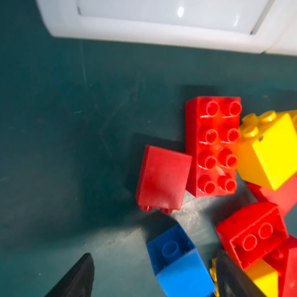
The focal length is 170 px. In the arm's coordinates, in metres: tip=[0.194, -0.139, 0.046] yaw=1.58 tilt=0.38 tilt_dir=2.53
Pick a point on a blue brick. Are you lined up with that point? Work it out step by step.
Blue brick: at (179, 261)
Spot straight below the gripper: (141, 220)
Gap right in the picture ≈ 0.020 m
Gap up in the picture ≈ -0.014 m
Picture right, in the arm's axes = (cos(yaw), sin(yaw)) = (cos(1.58), sin(1.58)) = (-0.009, 1.000)
Picture up, in the arm's axes = (-sin(yaw), cos(yaw)) = (-1.000, -0.009)
Move = gap right × picture right + gap up × picture up = 0.020 × (-0.009, 1.000) + (-0.014) × (-1.000, -0.009) = (0.014, 0.020) m
Goal = tip + move = (0.194, -0.139) + (0.014, 0.020) = (0.208, -0.119) m
Distance to move = √(0.014² + 0.020²) = 0.024 m
Lined up (within 0.02 m)? 0.024 ≥ 0.02, so no
